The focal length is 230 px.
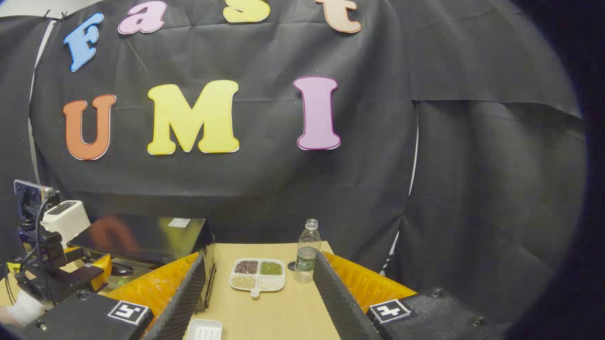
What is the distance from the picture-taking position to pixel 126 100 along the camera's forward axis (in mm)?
589

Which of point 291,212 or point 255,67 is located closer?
point 255,67

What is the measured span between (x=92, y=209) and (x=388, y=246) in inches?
55.72

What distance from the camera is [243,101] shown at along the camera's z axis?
2.332 feet

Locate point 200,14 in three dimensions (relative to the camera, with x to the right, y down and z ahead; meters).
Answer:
(-0.350, -0.717, 0.592)

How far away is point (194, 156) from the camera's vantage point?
0.700 m

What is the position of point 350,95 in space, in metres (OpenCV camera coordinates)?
(0.193, -0.310, 0.772)

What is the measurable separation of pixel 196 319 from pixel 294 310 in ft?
0.786

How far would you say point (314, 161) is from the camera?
2.626ft

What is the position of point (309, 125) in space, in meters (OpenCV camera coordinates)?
(0.028, -0.178, 0.765)

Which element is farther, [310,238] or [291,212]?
[291,212]

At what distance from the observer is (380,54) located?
2.506ft

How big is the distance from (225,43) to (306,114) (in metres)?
0.432

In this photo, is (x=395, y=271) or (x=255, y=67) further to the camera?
(x=395, y=271)

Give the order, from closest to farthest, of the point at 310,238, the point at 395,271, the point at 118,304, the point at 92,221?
the point at 118,304
the point at 310,238
the point at 92,221
the point at 395,271

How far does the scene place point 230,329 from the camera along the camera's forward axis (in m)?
0.352

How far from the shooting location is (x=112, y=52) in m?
0.512

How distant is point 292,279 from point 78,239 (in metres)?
0.611

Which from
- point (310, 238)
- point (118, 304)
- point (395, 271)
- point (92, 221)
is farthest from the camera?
point (395, 271)

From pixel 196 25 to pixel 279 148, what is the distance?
64.7cm

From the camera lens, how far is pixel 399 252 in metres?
0.951

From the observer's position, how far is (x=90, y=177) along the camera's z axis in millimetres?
586

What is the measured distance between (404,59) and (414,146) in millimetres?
427
